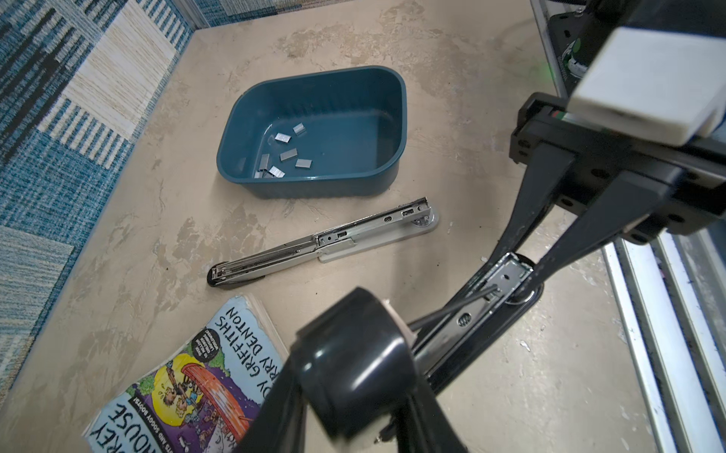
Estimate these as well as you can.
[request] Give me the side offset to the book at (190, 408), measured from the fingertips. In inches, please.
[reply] In the left-right direction, the book at (190, 408) is displaced from the claw by 6.2 inches left.
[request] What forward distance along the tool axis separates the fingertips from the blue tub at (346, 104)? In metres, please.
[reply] In the pointing direction, the distance still to close between the jaws and the blue tub at (346, 104) is 0.358 metres.
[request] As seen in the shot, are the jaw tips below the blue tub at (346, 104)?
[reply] Yes.
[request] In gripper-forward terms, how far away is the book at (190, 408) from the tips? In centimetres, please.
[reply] Along the gripper's pointing direction, the book at (190, 408) lies ahead of the fingertips by 9.0 centimetres.
